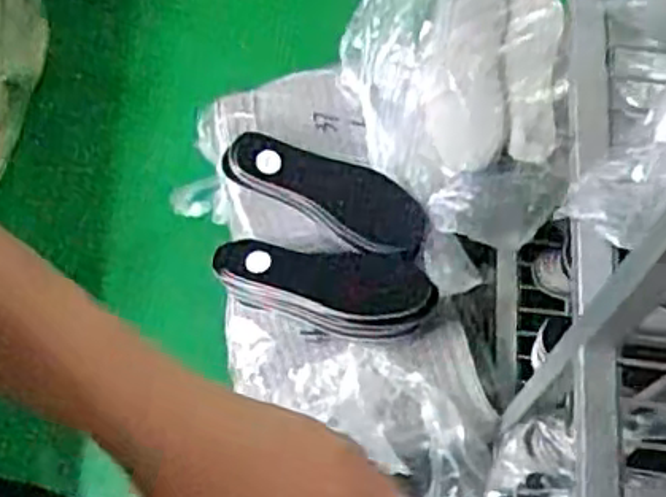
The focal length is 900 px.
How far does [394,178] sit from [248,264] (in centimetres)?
19.9

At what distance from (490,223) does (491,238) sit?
2.2 cm

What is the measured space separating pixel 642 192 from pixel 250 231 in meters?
0.548

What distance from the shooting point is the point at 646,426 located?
77.3 centimetres

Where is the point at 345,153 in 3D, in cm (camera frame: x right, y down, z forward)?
(1.5, -11.6, 110.5)

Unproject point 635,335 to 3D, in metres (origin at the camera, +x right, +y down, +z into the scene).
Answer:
(0.227, 0.066, 0.679)

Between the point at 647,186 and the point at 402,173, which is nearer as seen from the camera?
the point at 647,186

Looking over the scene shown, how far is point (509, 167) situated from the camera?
37.38 inches

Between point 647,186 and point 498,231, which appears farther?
point 498,231

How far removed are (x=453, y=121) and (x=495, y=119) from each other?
1.78 inches

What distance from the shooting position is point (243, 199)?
3.506 feet

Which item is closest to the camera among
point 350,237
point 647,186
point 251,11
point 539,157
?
point 647,186

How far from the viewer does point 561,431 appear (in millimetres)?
815

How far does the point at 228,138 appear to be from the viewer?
1.076 m

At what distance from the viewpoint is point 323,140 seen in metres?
1.112

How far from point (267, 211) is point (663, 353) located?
516mm

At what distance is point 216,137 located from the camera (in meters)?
1.079

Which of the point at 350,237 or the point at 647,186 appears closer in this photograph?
the point at 647,186

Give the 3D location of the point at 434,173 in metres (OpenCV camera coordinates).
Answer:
(0.112, -0.082, 0.999)

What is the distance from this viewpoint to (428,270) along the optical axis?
1.022 meters

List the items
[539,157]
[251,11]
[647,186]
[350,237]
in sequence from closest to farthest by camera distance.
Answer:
[647,186], [539,157], [350,237], [251,11]

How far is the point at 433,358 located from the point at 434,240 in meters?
0.133

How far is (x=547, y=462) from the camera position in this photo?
0.809 metres
